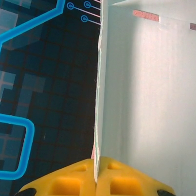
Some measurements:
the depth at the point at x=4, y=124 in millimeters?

392

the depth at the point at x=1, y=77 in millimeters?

393

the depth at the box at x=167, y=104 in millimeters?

120

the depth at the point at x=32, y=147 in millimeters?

409

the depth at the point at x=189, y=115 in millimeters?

121

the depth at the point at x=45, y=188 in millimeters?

63

